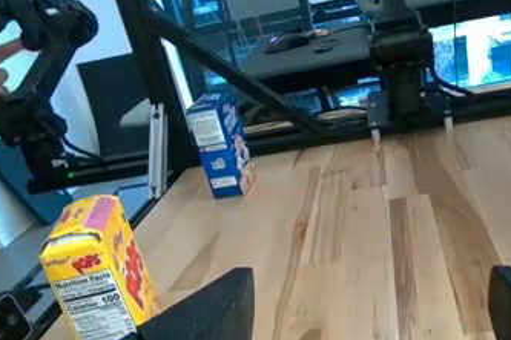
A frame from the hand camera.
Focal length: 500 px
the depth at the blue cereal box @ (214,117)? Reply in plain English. The blue cereal box @ (214,117) lies at roughly 23.6 in from the camera.
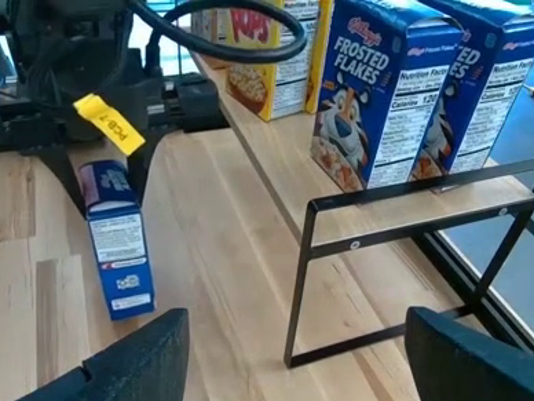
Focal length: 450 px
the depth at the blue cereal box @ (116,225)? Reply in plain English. The blue cereal box @ (116,225) lies at roughly 13.4 in from the camera.
